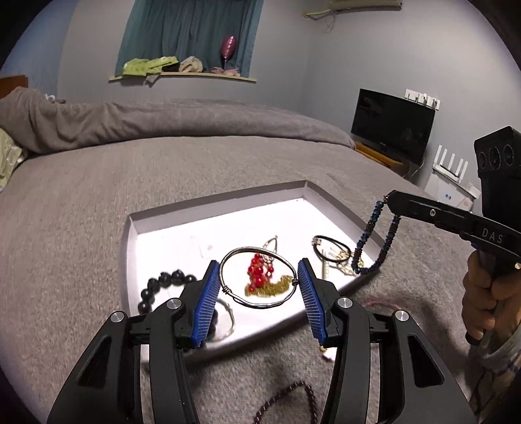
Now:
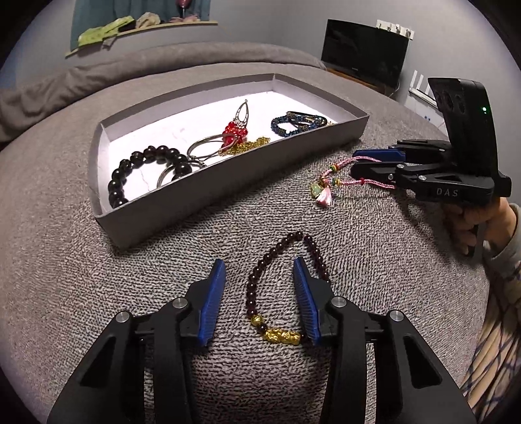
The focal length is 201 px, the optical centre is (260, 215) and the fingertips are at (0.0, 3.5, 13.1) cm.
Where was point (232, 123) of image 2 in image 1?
[260, 255]
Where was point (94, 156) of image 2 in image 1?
[123, 258]
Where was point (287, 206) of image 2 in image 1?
[296, 358]
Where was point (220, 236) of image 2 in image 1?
[238, 375]
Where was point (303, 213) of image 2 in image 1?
[308, 364]
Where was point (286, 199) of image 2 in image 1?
[296, 351]
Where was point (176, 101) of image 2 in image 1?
[207, 206]
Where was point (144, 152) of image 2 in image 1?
[172, 275]
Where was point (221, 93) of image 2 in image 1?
[253, 200]
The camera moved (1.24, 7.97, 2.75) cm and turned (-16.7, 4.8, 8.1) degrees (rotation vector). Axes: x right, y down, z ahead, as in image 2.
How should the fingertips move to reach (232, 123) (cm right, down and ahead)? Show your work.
In image 1: (260, 255)
Lens distortion: too large to triangulate
Depth by eye: about 20.3 cm
Right of the camera: about -3.1 cm
Down from the camera: about -10.1 cm
Offset = (right, down, depth) - fingertips = (-3.1, -10.1, 20.3) - (0.0, 3.5, 13.1) = (-3.1, -13.6, 7.2) cm
Would closing now pinch that exact spot? no
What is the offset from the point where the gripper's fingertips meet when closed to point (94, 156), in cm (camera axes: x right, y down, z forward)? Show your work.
In image 1: (123, 258)
Lens distortion: too large to triangulate
Depth by eye: about 13.7 cm
Right of the camera: about -15.9 cm
Down from the camera: about -5.7 cm
Offset = (right, down, depth) - fingertips = (-15.9, -5.7, 13.7) - (0.0, 3.5, 13.1) = (-15.9, -9.2, 0.6) cm
Would closing now pinch that exact spot? no
